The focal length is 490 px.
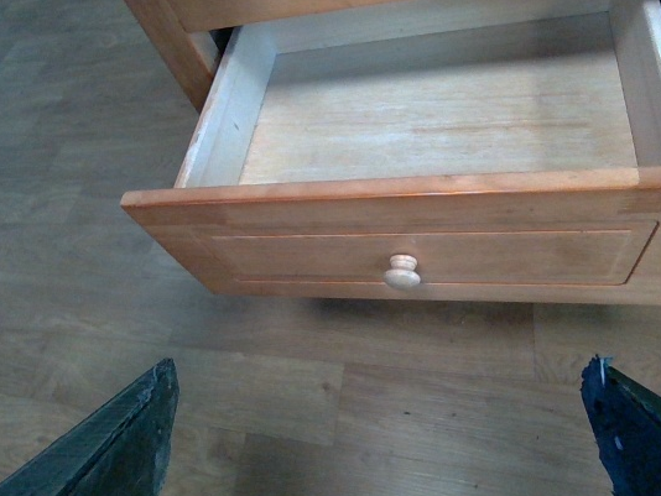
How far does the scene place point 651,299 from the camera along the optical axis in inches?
13.41

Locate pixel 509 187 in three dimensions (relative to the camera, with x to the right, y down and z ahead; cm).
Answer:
(9.5, -3.2, 26.3)

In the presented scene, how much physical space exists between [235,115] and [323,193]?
0.20 m

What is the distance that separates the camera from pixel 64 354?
0.80 m

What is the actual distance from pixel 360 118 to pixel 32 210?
2.760 feet

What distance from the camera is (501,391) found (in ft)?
1.94

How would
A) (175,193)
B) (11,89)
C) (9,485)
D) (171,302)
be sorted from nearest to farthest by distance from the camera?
(9,485)
(175,193)
(171,302)
(11,89)

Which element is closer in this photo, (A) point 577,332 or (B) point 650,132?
(B) point 650,132

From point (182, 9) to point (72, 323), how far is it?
0.63 meters

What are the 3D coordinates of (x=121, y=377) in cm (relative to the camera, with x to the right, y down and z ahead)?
(-32.1, 20.0, 74.9)

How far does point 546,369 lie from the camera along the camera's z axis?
1.941ft

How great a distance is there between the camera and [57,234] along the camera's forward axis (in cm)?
95.5

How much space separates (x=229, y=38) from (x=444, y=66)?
205mm

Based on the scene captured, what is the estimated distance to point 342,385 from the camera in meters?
0.65

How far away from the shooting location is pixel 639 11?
366mm

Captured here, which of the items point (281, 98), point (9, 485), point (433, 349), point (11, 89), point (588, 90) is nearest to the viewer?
point (9, 485)

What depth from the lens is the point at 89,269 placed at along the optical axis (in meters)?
0.89

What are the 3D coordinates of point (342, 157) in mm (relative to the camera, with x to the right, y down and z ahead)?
(11, -82, 450)

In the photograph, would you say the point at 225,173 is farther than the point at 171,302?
No

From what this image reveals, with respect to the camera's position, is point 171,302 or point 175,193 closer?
point 175,193

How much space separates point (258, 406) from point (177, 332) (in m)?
0.19

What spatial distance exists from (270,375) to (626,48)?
0.55 m

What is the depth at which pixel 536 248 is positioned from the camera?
0.30 m
